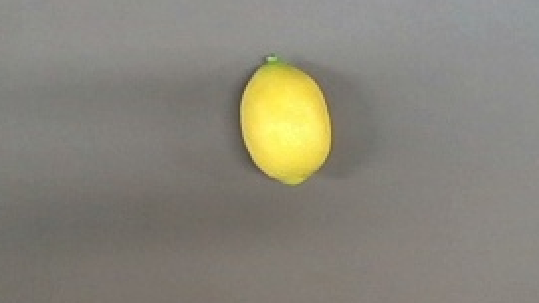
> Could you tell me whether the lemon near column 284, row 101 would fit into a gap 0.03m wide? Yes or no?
No
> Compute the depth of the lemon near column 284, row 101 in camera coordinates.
53.1cm
